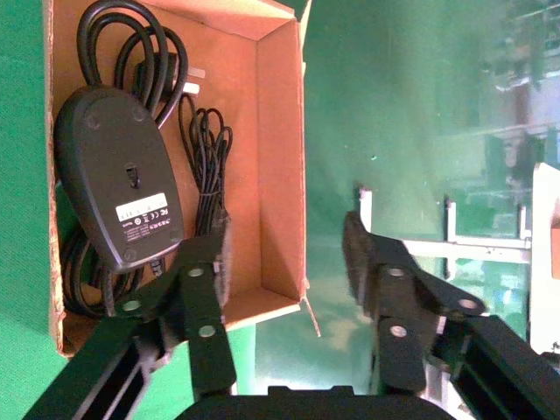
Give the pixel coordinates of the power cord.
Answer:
[130, 43]

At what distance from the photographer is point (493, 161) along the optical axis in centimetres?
305.6

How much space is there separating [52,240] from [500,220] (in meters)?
3.525

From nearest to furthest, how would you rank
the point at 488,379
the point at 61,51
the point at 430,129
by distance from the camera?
the point at 488,379 < the point at 61,51 < the point at 430,129

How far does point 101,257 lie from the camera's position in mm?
204

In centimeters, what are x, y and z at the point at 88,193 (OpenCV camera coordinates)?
(-10.0, -0.8, 19.4)

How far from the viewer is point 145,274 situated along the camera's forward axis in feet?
0.906

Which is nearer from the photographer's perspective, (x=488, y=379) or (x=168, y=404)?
(x=488, y=379)

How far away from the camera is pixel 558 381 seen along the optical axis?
8.1cm

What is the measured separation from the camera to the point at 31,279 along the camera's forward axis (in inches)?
8.94

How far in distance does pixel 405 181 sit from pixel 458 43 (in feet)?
4.017

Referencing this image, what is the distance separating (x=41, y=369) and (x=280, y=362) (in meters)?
1.360

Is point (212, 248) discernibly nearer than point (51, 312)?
Yes

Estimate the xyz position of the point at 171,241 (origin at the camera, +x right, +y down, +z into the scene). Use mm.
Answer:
(-66, 19, 229)

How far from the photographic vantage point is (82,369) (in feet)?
0.261

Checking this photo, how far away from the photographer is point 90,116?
7.75 inches

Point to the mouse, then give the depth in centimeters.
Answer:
(119,187), 20.6 centimeters

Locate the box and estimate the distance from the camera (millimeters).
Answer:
[279,157], 340 millimeters

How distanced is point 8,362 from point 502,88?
12.166 ft

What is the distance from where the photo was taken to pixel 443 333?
107 mm
